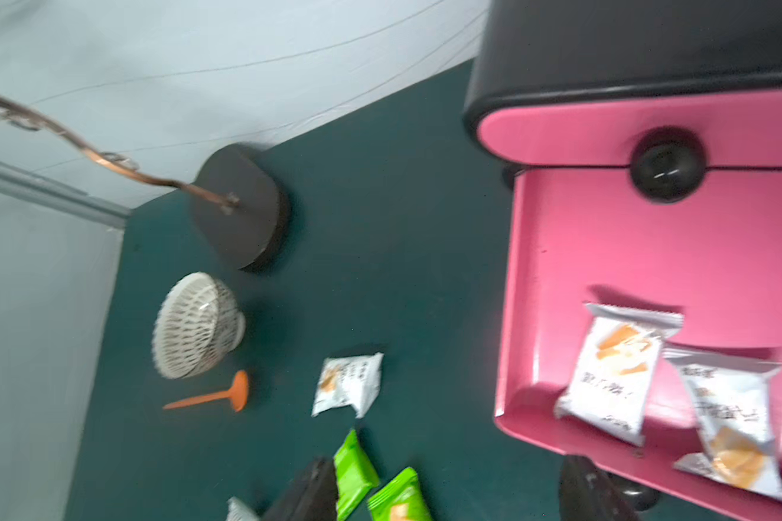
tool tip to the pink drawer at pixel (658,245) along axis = 162 mm
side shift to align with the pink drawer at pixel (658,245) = 135 mm right
